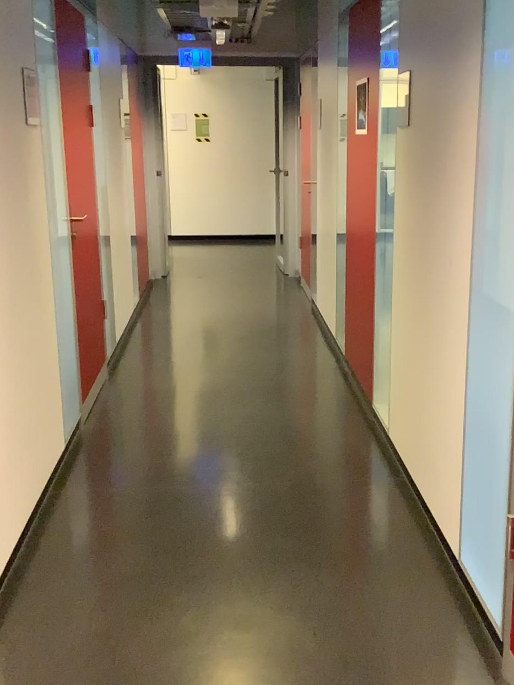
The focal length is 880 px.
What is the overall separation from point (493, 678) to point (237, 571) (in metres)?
0.98

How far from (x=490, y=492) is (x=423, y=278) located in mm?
1040

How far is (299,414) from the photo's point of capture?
185 inches

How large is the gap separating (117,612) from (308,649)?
624 mm

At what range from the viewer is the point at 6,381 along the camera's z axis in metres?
2.91

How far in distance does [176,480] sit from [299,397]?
135 centimetres

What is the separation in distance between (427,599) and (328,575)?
1.18 feet

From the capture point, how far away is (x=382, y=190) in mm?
4401

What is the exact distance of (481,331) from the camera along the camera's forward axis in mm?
2606

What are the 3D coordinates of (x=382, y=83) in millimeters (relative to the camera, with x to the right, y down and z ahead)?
(599, -1238, 4181)

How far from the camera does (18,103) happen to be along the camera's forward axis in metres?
3.09

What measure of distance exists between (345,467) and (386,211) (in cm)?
132

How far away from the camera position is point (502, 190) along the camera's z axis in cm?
238

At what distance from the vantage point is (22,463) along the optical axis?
10.4 feet

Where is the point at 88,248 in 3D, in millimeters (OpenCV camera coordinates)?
(-850, -475, 4508)

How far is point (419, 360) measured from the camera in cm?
342

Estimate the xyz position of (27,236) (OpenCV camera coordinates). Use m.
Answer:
(-0.85, -0.39, 3.30)

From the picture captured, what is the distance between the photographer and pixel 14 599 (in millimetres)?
2882
